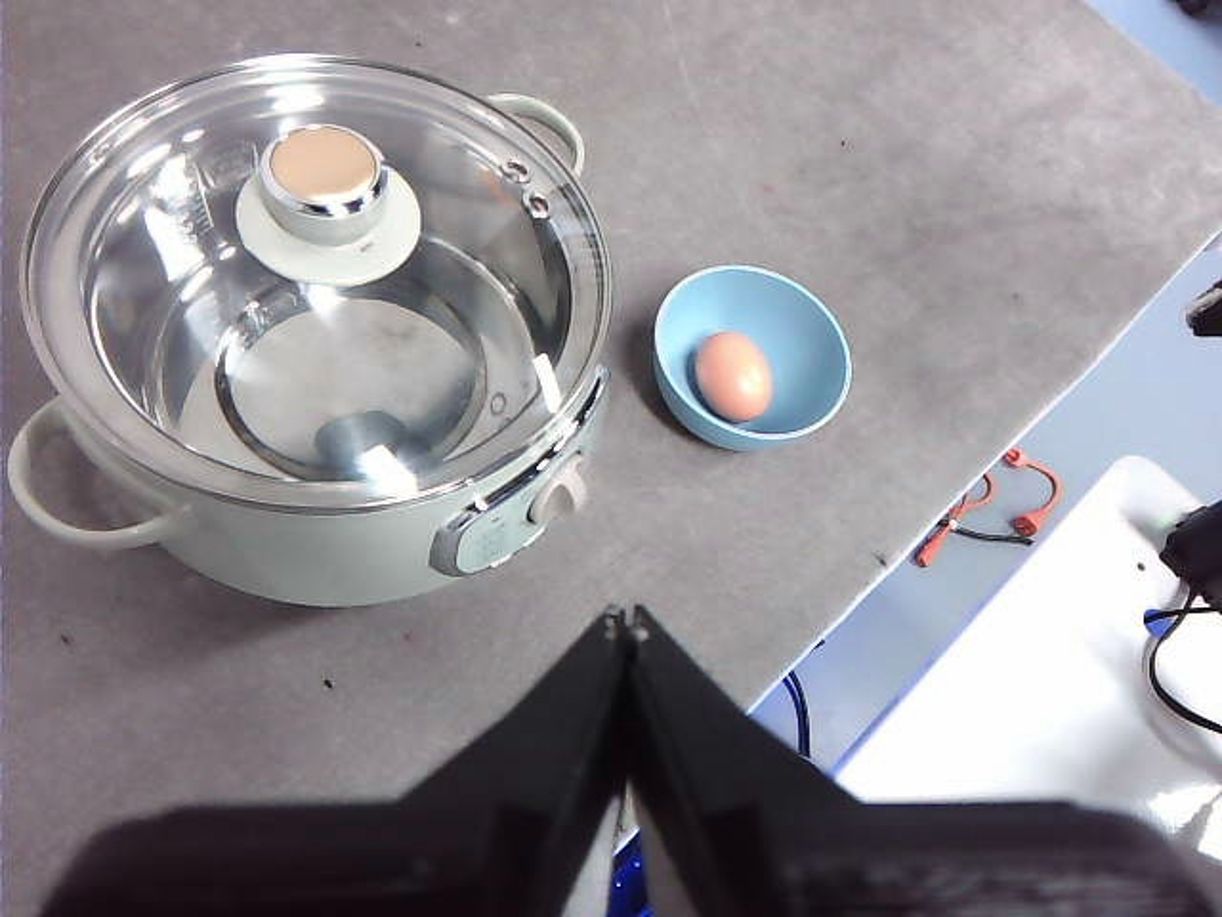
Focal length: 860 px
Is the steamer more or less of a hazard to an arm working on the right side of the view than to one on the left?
less

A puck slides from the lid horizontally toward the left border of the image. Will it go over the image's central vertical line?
no

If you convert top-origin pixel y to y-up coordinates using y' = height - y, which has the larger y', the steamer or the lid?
the lid

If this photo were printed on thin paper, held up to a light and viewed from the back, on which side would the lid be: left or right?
right

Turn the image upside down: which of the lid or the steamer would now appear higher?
the steamer

